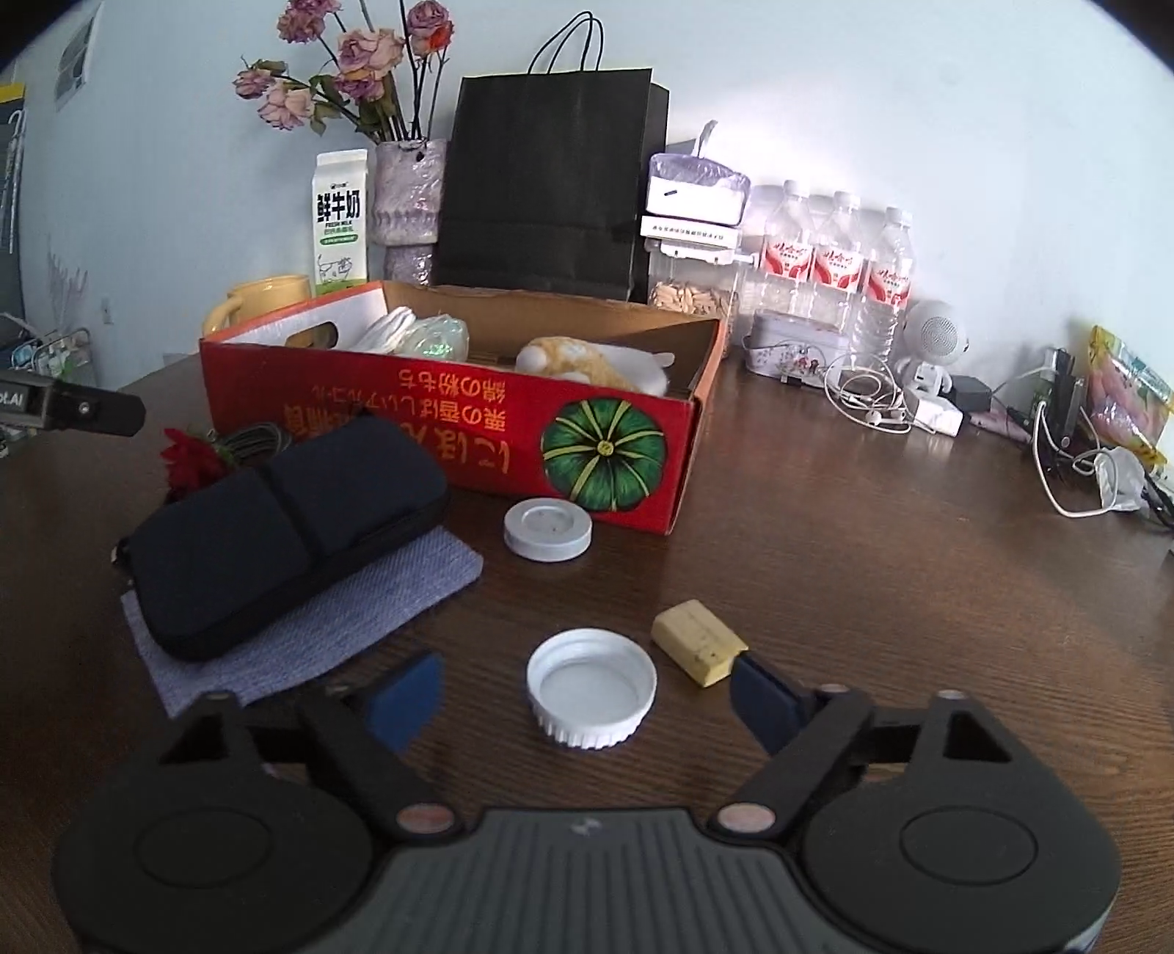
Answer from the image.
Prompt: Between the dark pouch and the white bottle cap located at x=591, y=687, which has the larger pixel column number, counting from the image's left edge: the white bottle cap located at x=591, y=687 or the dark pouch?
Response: The white bottle cap

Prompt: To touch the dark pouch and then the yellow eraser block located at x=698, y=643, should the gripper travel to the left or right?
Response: Right

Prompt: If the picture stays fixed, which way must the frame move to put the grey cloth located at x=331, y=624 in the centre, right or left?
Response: Left

